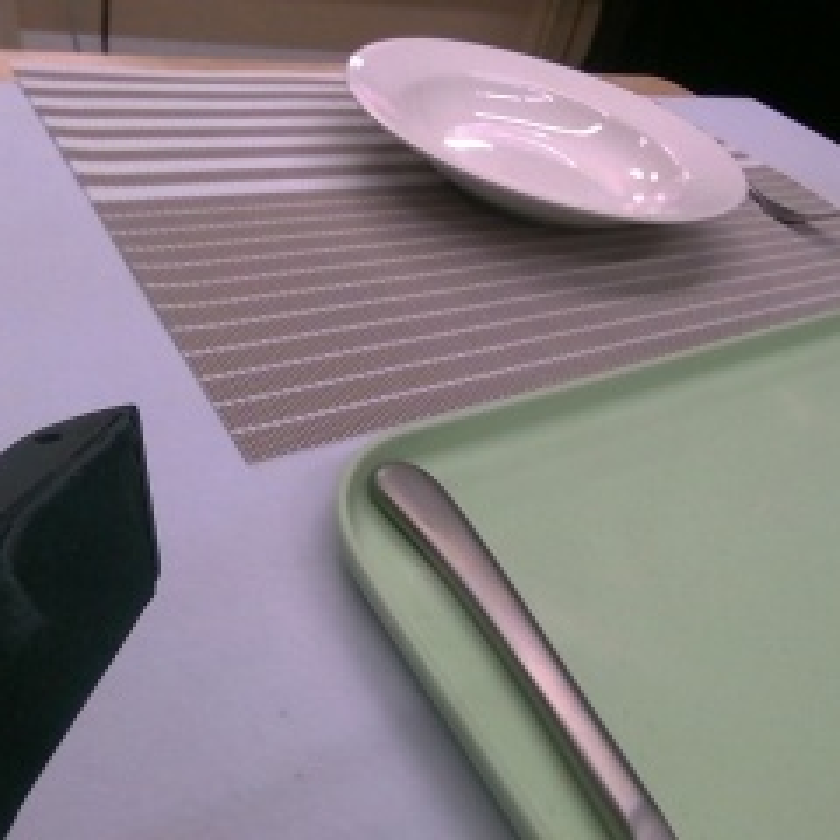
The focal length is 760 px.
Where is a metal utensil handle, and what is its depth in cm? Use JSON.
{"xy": [407, 495], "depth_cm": 20.6}
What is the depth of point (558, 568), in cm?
20.9
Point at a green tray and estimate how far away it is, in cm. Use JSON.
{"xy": [680, 491], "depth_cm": 24.5}
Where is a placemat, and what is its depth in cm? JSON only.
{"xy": [372, 306], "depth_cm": 28.8}
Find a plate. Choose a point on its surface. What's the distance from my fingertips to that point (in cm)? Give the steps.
Where the fingertips would meet: at (515, 433), depth ≈ 11.2 cm
Plate: at (547, 141), depth ≈ 44.8 cm
Forward = object depth - fingertip depth = 44.8 - 11.2 = 33.6 cm
Right of the fingertips ≈ 4.9 cm
Down from the fingertips ≈ -16.7 cm
Total distance = √(forward² + right² + down²) = √(33.6² + 4.9² + (-16.7)²) = 37.8 cm
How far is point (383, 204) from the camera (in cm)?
35.4
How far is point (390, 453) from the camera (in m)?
0.216
